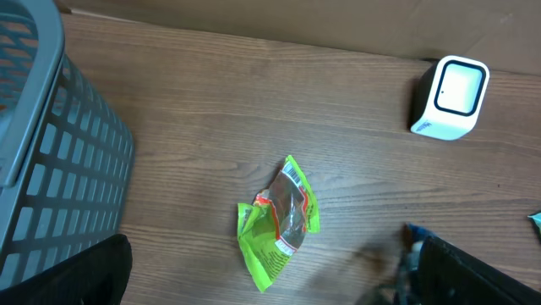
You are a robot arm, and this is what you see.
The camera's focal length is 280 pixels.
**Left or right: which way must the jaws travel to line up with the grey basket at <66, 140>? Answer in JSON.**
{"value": "left"}

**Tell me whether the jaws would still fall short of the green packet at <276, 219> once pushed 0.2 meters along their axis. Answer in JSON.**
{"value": true}

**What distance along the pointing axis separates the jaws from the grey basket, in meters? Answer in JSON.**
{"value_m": 0.18}

